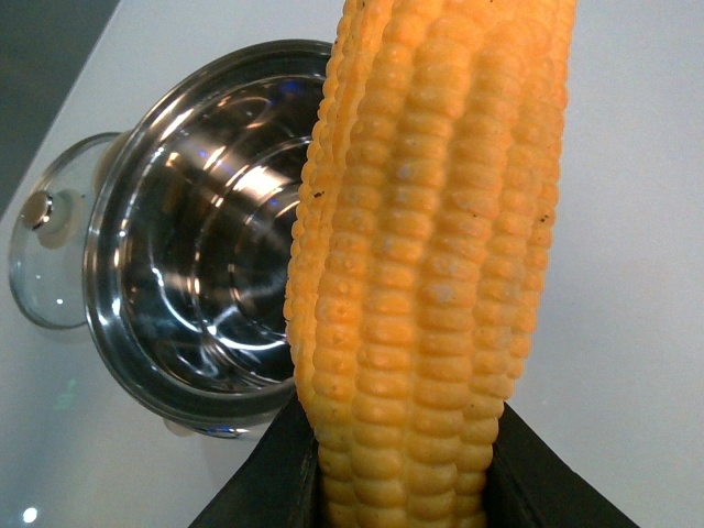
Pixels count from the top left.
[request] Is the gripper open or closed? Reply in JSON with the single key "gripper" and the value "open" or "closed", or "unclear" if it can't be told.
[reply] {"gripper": "unclear"}
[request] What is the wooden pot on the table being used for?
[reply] The pot isn't wooden; it is shiny metal, and it looks empty.
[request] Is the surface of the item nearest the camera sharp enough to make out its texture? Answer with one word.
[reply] Yes
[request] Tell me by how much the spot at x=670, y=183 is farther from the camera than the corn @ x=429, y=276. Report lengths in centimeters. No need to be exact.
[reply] 24
